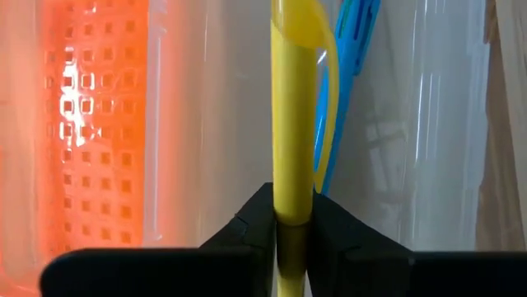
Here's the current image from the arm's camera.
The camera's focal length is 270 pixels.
Query: Given the gripper's current pointing direction, how far ahead of the fingertips is the blue pen at (357, 16)? Reply in plain English.
Result: About 43 mm, forward only.
Query: How far off is the yellow pen at (300, 29) from the hand's fingertips? Reply in plain English.
Result: approx 69 mm
Query: How far must I translate sideways so my jaws align with the blue pen at (357, 16)? Reply in plain English.
Result: 33 mm right or so.
Query: Am I supposed to move up or down in my camera frame to point at the blue pen at (357, 16)? Reply in plain English.
Result: That's a move up.
